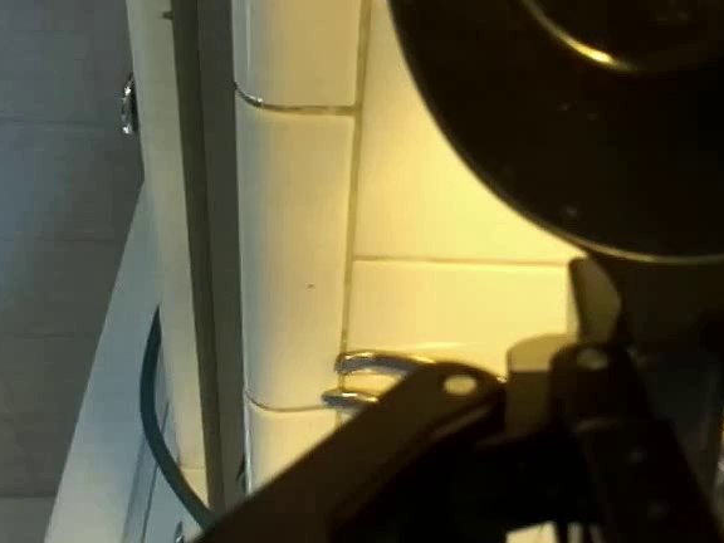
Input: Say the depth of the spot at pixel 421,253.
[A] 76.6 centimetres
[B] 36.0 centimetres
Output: [B] 36.0 centimetres
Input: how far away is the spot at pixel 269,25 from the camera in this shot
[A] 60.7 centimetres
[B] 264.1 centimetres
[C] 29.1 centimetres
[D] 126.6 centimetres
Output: [C] 29.1 centimetres
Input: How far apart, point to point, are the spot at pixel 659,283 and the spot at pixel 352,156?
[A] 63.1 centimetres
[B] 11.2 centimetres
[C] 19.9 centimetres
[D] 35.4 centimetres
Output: [C] 19.9 centimetres
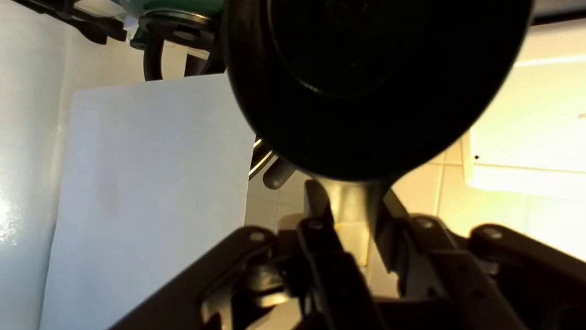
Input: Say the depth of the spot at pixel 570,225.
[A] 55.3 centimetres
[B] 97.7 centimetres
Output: [A] 55.3 centimetres
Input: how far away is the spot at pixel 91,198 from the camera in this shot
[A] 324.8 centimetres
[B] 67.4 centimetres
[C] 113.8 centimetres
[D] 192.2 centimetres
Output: [B] 67.4 centimetres
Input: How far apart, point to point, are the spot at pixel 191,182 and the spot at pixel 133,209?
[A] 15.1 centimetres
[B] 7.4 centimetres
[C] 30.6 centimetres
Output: [A] 15.1 centimetres
